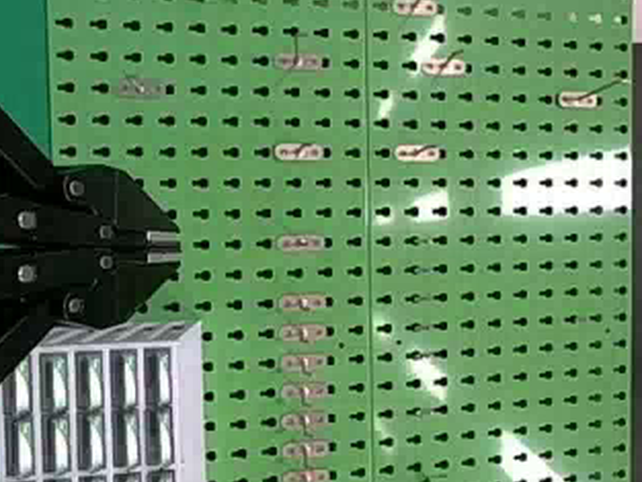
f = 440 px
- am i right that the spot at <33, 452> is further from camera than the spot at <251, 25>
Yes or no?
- no
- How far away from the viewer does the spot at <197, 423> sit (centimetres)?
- 69.1 cm
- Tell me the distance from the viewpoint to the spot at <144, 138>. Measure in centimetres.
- 72.0 cm
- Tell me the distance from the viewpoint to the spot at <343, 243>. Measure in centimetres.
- 74.2 cm
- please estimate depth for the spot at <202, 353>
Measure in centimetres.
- 72.1 cm
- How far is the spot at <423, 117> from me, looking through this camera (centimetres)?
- 74.5 cm
